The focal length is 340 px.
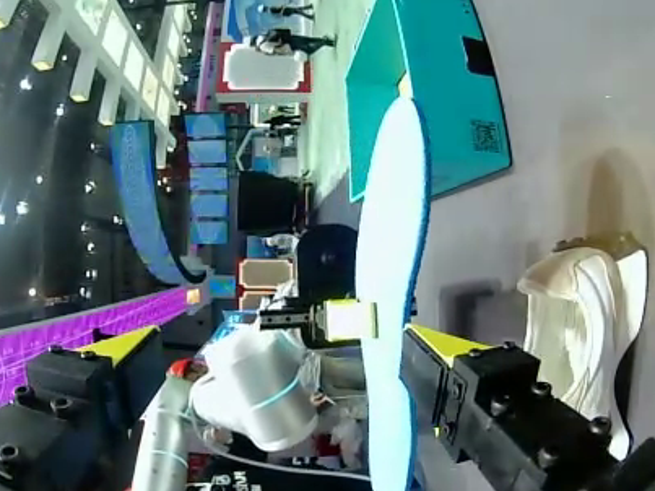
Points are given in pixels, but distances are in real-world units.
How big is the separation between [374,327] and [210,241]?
8093 millimetres

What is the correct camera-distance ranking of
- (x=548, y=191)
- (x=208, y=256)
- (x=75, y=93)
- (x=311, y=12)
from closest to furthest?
(x=548, y=191) → (x=75, y=93) → (x=311, y=12) → (x=208, y=256)

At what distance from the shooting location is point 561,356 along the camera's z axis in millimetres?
261

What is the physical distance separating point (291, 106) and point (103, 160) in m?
4.735

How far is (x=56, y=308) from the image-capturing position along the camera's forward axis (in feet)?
18.260

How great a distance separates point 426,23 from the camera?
1.264 feet

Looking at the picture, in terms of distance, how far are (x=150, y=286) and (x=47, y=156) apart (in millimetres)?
4336

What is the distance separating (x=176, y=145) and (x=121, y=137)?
1438 millimetres

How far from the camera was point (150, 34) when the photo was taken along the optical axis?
6651 millimetres

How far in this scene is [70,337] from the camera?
5908mm

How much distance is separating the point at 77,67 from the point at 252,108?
4296mm

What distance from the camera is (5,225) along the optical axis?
13.271 feet

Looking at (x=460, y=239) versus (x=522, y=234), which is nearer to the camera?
(x=522, y=234)

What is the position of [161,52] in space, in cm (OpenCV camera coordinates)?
(-406.1, -478.9, 690.8)

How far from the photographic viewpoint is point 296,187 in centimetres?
738.0

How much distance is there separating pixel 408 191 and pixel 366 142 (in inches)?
23.86

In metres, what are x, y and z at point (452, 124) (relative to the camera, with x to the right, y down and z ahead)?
(0.156, -0.142, 0.382)

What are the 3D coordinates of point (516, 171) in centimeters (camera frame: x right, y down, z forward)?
(24.7, -8.7, 39.2)

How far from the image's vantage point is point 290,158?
311.83 inches

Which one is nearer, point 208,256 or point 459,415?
point 459,415

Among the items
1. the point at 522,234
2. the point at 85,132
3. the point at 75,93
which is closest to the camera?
the point at 522,234

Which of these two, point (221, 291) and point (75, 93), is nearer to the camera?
point (75, 93)

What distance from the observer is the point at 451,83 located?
385mm
